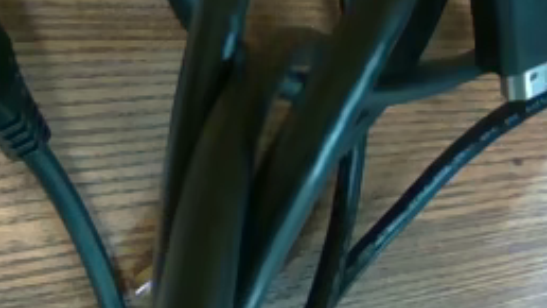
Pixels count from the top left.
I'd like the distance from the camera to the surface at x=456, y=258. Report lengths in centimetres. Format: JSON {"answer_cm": 21.6}
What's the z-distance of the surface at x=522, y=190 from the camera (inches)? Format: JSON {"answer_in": 9.0}
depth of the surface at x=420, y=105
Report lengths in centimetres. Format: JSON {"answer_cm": 19.5}
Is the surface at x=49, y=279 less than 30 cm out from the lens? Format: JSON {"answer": true}
